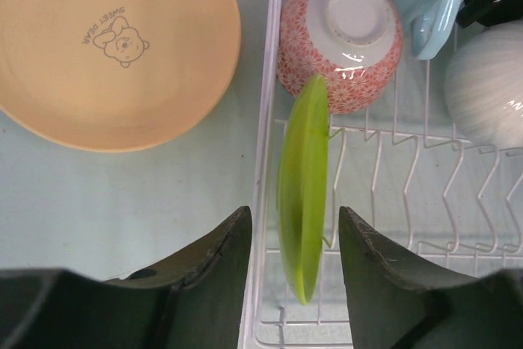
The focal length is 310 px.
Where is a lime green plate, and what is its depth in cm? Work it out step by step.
Location: (301, 182)
Opposite edges: (277, 187), (325, 190)
Apparent size = sqrt((325 - 277)^2 + (190 - 187)^2) = 48 px
Physical size ≈ 2.7 cm
Distance from the camera = focal length * physical size / apparent size = 310 * 2.7 / 48 = 17.4 cm
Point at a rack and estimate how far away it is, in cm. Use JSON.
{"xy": [479, 205], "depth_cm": 32.4}
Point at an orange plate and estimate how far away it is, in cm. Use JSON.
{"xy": [111, 70], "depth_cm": 26.0}
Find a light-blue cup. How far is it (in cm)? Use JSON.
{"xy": [428, 14], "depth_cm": 24.5}
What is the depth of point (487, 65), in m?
0.25
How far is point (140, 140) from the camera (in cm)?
24.7
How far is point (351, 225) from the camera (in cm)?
11.5
